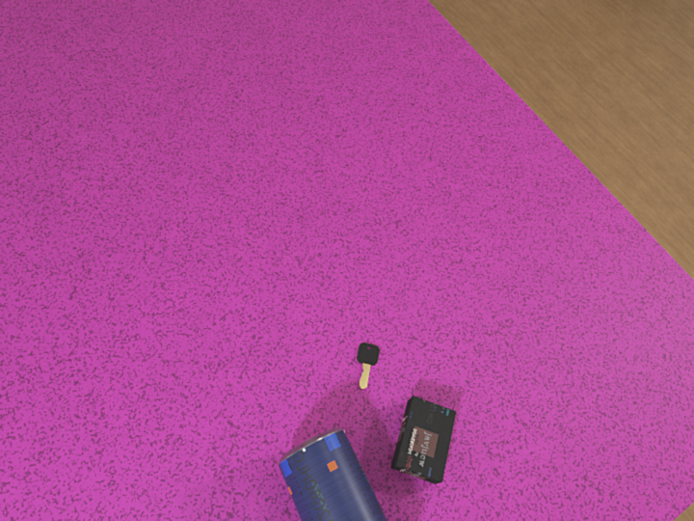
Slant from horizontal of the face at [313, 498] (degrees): 34
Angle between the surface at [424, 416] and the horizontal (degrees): 0
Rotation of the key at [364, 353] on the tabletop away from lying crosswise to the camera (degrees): 79
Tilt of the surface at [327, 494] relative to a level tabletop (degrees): 14
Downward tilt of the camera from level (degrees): 60
